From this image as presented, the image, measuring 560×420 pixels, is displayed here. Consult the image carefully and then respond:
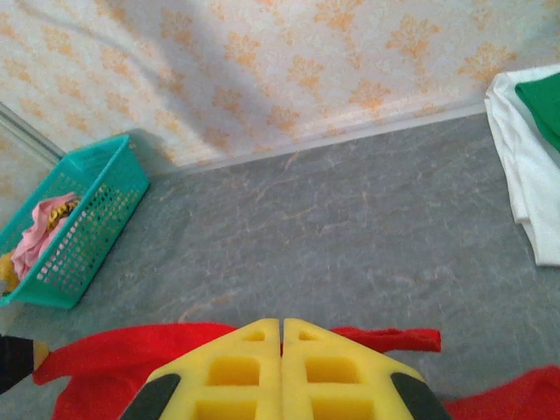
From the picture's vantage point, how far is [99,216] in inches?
23.73

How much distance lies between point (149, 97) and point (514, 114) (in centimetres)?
53.3

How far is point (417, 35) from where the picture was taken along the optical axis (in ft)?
1.297

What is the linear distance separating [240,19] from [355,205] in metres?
0.278

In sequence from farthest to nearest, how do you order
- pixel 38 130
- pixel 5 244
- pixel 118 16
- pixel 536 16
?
1. pixel 38 130
2. pixel 5 244
3. pixel 118 16
4. pixel 536 16

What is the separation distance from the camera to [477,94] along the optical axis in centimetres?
42.6

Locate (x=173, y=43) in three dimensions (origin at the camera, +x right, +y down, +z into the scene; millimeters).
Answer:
(-158, -235, 487)

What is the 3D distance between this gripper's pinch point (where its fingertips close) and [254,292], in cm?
32.5

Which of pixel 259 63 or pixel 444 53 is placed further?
pixel 259 63

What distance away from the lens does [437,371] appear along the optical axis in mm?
271

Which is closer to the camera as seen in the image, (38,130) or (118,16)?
(118,16)

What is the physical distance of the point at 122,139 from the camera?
2.151 feet

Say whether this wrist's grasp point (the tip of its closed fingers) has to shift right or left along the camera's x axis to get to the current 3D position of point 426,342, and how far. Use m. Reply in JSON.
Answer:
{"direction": "right", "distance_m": 0.112}

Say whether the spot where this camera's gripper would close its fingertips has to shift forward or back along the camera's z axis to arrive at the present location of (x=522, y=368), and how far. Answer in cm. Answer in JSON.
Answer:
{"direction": "forward", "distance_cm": 15.4}

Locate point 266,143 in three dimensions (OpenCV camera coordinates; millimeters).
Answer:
(-30, -111, 595)

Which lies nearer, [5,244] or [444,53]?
[444,53]

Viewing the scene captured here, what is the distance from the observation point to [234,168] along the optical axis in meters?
0.597

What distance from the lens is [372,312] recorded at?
1.069 feet

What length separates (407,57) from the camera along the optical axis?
0.419 meters

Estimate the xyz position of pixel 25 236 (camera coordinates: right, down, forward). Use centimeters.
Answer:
(-44.5, 5.1, 58.5)

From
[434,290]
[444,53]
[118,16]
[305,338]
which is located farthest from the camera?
[118,16]

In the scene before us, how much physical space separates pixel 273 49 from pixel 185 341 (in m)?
0.382

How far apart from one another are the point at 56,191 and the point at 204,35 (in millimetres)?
521

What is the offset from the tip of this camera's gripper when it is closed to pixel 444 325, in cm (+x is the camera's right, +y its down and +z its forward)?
(13.6, 6.6, 19.5)

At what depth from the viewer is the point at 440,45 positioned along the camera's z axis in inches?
15.62

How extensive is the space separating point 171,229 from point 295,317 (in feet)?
0.993

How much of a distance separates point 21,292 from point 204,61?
425 mm
